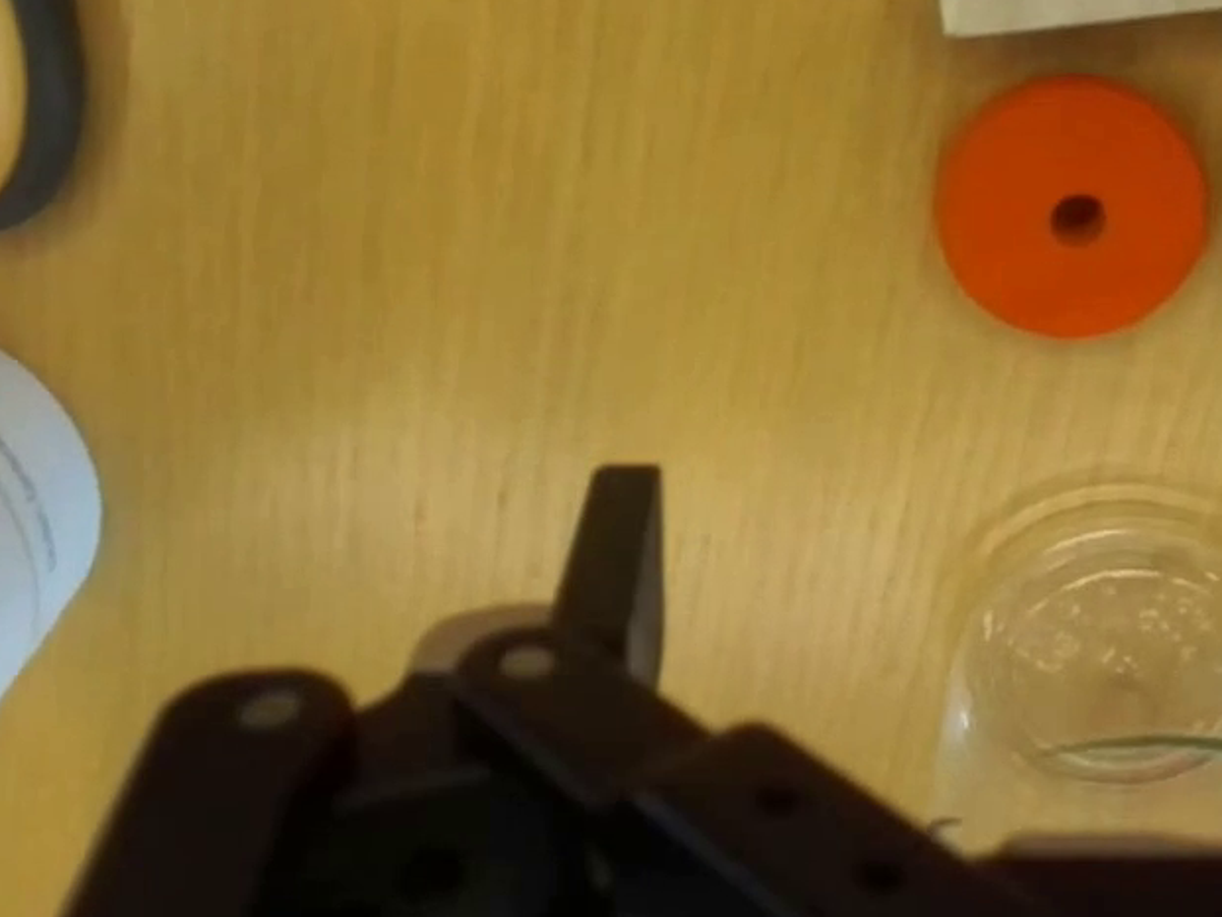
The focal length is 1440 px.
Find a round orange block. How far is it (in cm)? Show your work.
Position in the image: (1075, 191)
Edges: (977, 302), (1164, 114)
Apparent size = sqrt((1164 - 977)^2 + (302 - 114)^2) = 265 px
Real size: about 3.5 cm
Distance = focal length * real size / apparent size = 1440 * 3.5 / 265 = 19.0 cm
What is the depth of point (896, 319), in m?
0.21
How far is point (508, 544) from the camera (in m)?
0.23
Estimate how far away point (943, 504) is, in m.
0.22
